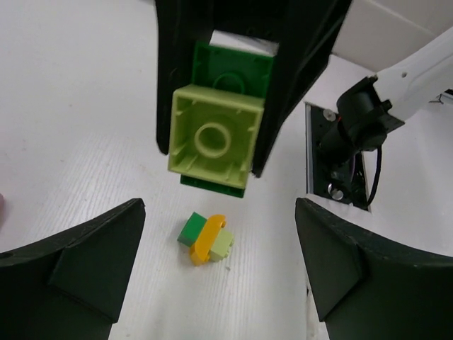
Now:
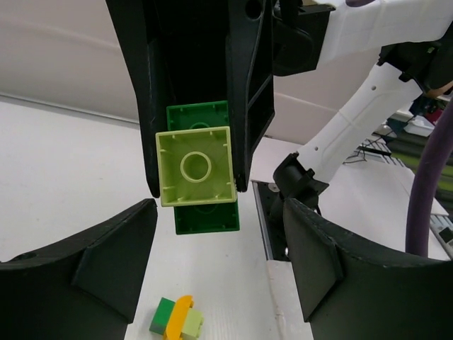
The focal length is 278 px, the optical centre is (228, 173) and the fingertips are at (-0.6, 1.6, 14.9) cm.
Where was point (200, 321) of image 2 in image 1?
[230, 243]
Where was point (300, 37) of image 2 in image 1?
out of view
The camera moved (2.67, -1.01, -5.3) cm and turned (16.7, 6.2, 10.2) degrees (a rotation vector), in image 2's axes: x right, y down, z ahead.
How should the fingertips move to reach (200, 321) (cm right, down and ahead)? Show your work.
Same point in image 1: (230, 243)
Lens distortion: small
With the camera's turn undone = (230, 243) rotated by (-16.7, -6.2, -10.2) degrees = (220, 340)
Shift in x = 220 - 200 = 20 px
Pixels from centre = 220 - 228 = -8 px
Depth = (focal length · move right - pixels from centre · move ahead) / shift = (278 · 2.67 - (-8) · (-5.3)) / 20 = (742.26 - 42.4) / 20 = 699.86 / 20 = 35.0 cm
Right of the camera ≈ -3.6 cm
Down from the camera ≈ 18.8 cm
From the fingertips = (right, down, depth) - fingertips = (-3.6, 18.8, 35.0) - (-0.6, 1.6, 14.9) = (-3.0, 17.2, 20.1) cm
Would the fingertips close on that exact spot? no
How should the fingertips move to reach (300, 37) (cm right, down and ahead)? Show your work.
Same point in image 1: out of view, so can't triangulate
Depth by eye ≈ 23.3 cm
Right of the camera = (x - centre x) · depth / focal length = (300 - 228) · 23.3 / 278 = 6.0 cm
Down from the camera = (y - centre y) · depth / focal length = (37 - 173) · 23.3 / 278 = -11.4 cm
From the fingertips = (right, down, depth) - fingertips = (6.0, -11.4, 23.3) - (-0.6, 1.6, 14.9) = (6.6, -13.0, 8.4) cm
Would the fingertips close on that exact spot? no
